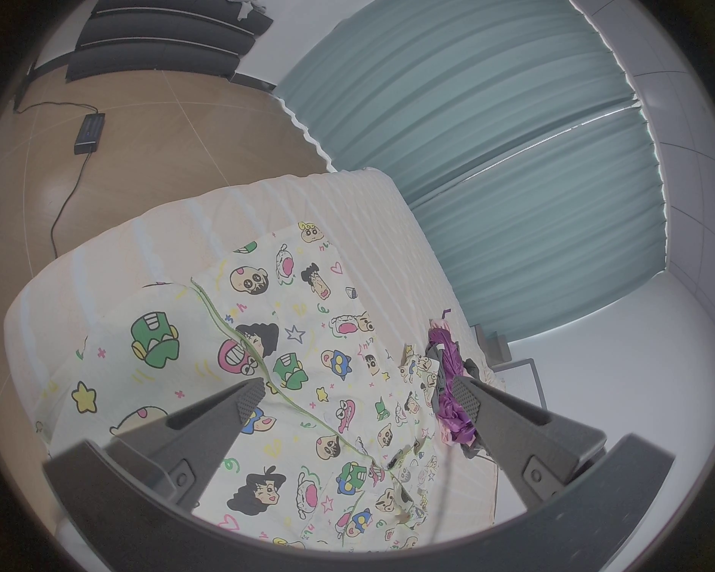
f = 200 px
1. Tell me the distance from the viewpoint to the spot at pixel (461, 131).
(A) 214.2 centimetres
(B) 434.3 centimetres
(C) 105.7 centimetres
C
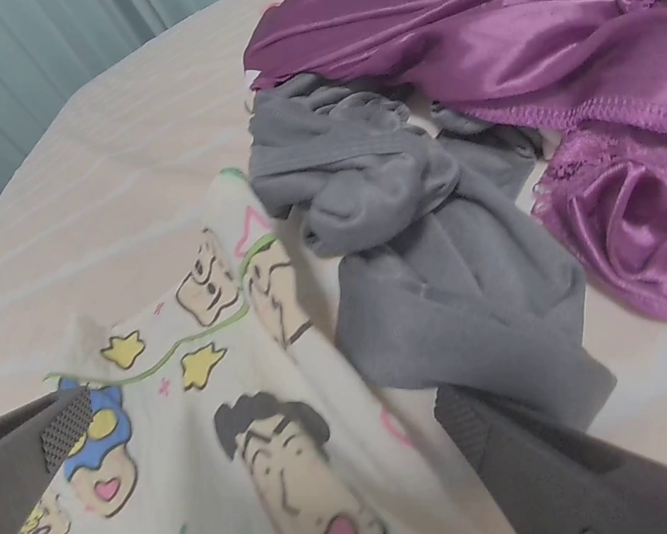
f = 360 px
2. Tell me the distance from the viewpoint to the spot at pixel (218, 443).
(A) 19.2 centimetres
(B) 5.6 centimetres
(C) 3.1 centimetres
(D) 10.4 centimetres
D
